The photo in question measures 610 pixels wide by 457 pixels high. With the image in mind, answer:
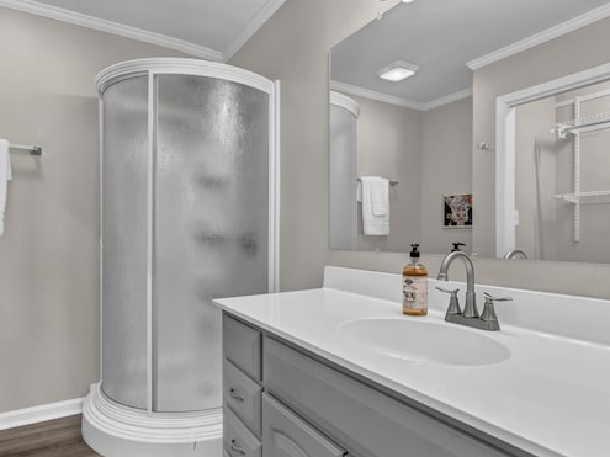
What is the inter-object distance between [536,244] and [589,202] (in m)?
0.16

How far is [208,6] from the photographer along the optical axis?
90.5 inches

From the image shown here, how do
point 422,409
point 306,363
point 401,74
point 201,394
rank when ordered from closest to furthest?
point 422,409, point 306,363, point 401,74, point 201,394

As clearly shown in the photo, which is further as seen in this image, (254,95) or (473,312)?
(254,95)

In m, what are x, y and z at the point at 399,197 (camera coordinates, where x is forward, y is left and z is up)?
(1.53, -0.36, 0.12)

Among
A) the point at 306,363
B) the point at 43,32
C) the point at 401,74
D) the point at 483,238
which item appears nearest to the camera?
the point at 306,363

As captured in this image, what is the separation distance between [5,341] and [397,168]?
2323 millimetres

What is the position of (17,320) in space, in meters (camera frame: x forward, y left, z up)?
(2.20, 1.65, -0.53)

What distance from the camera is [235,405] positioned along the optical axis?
50.8 inches

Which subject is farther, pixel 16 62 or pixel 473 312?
pixel 16 62

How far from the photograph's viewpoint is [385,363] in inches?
30.2

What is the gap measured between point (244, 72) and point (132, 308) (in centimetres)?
135

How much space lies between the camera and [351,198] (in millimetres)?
1690

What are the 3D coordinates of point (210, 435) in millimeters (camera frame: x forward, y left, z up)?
(1858, 457, -994)

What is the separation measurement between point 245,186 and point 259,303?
88 centimetres

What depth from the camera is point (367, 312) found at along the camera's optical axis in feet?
4.20

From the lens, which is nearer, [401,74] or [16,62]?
[401,74]

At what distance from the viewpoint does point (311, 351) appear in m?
0.91

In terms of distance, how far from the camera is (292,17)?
2.10m

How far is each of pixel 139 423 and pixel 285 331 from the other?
4.41ft

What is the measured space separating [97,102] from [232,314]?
6.21 ft

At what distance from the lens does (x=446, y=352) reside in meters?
1.08

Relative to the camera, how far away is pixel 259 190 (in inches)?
84.9
